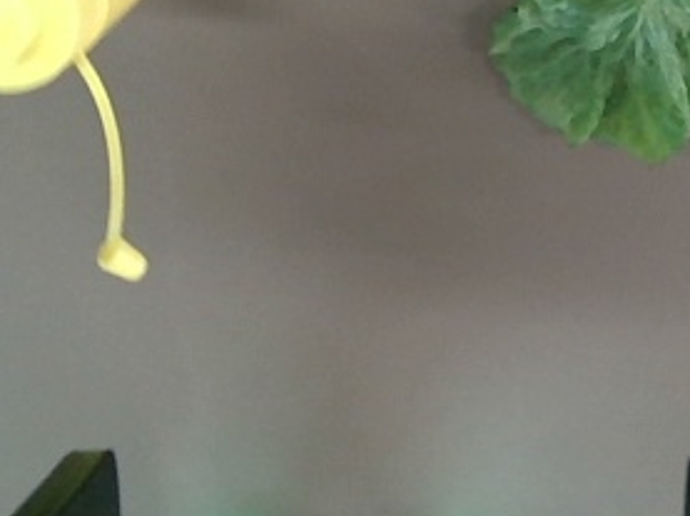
* **distance the surface at <412, 449> to the surface at <66, 51> (cm):** 38.9
* **distance the surface at <90, 287> to the surface at <489, 499> (cm):** 28.7
* **distance the surface at <374, 434> to the surface at <163, 325> (cm):** 14.9
* **depth diff the surface at <412, 449> - the surface at <66, 51> (cm):** 31.1
